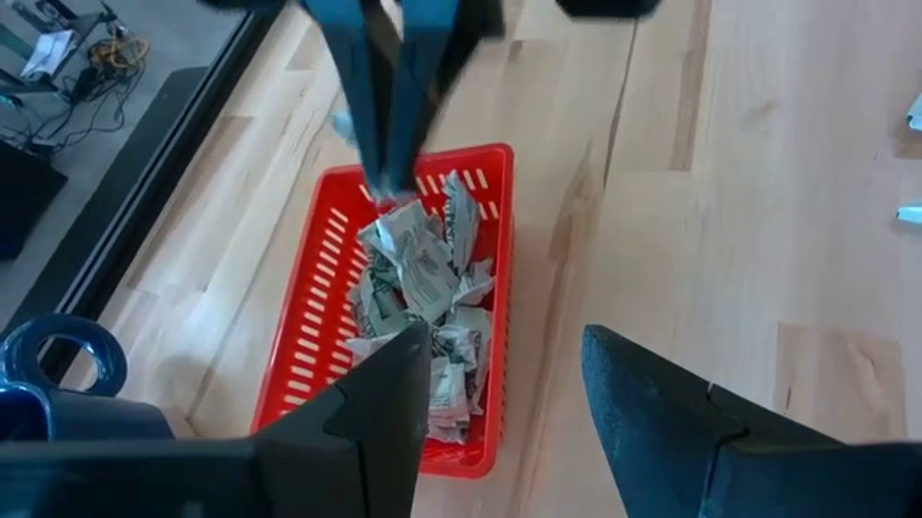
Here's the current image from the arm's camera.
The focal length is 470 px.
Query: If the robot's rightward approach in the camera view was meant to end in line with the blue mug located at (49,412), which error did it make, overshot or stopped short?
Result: overshot
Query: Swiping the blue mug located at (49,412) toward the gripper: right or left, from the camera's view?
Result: right
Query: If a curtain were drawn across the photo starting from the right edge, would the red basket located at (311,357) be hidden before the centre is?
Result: no
